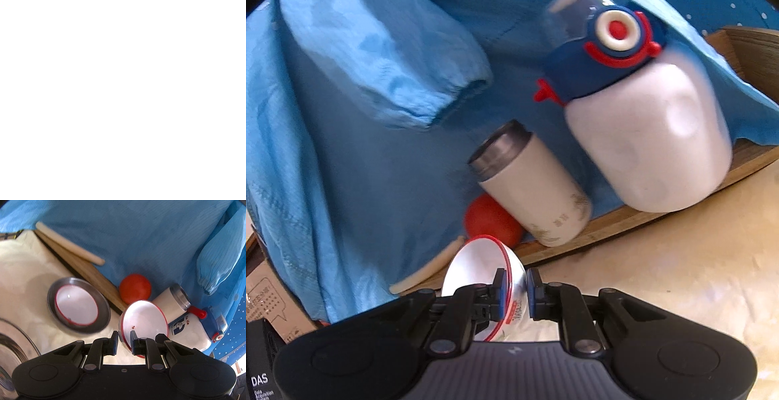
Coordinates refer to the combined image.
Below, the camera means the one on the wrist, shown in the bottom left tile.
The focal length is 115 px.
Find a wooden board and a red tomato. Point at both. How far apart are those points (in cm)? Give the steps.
Wooden board: pixel (86, 268), depth ≈ 24.5 cm
Red tomato: pixel (135, 291), depth ≈ 23.2 cm
Difference across the image ≈ 12.3 cm
Depth difference = 24.5 − 23.2 = 1.3 cm
Total distance = √(difference across the image² + depth difference²) = √(12.3² + 1.3²) = 12.4 cm
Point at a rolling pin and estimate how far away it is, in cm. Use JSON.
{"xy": [69, 244], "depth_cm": 22.1}
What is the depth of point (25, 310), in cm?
17.2
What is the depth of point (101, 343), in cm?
8.9
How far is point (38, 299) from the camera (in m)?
0.21
